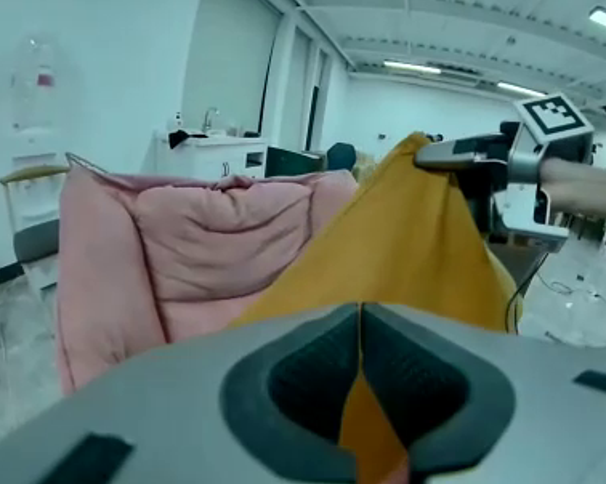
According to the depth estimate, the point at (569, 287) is 1.4 m from the camera.
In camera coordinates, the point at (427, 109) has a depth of 3.9 m.
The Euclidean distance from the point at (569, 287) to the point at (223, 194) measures 2.8 m.
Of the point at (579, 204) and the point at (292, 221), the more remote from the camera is the point at (292, 221).
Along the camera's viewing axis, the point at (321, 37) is 3.3 m out.
